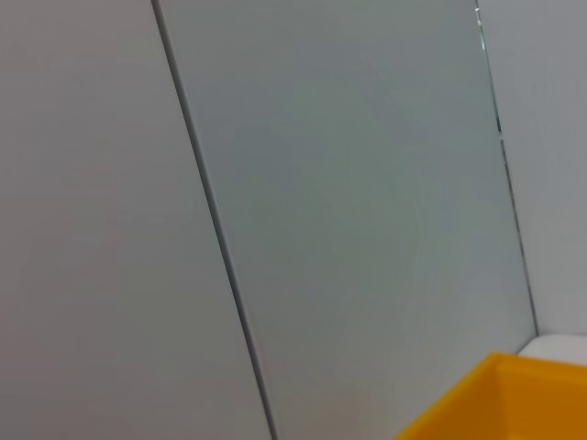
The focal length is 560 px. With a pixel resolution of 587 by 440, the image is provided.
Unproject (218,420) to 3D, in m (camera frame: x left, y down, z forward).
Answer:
(0.047, 0.135, 0.384)

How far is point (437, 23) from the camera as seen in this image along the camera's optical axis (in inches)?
22.25

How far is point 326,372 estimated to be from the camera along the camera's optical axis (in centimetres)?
45.0

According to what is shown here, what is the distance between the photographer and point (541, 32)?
1.924 feet

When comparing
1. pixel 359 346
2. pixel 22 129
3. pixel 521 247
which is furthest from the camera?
pixel 521 247

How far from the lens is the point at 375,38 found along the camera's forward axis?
0.50 metres

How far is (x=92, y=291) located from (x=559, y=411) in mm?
306

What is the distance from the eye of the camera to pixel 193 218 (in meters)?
0.38

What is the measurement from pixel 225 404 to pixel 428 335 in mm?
235

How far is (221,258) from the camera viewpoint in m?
0.39

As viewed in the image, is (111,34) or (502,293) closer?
(111,34)

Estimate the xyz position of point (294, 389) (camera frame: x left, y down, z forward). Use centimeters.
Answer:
(-0.6, 12.7, 42.9)

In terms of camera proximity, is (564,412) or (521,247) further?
(521,247)

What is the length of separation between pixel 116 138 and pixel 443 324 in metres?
0.37

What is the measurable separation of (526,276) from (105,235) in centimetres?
51.8

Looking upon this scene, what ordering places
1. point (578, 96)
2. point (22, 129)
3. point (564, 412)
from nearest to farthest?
point (22, 129) → point (564, 412) → point (578, 96)

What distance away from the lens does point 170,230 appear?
0.36 metres

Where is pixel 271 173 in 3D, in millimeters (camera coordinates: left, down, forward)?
(12, -37, 421)

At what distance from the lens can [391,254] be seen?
50.8 centimetres

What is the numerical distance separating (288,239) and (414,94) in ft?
0.69

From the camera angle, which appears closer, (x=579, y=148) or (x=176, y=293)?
(x=176, y=293)

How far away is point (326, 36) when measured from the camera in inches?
18.22

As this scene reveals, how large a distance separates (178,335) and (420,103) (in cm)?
32.7
